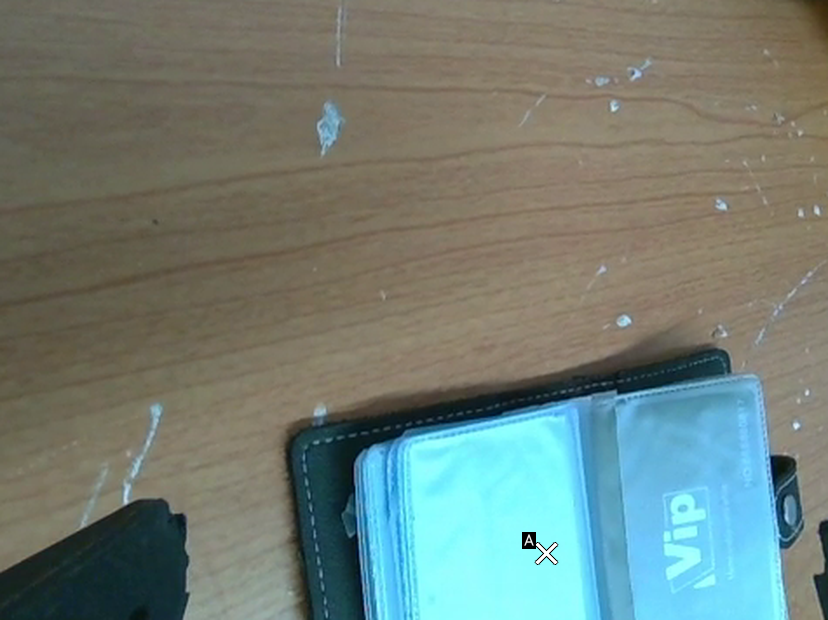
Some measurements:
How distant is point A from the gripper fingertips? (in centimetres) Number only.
9.2
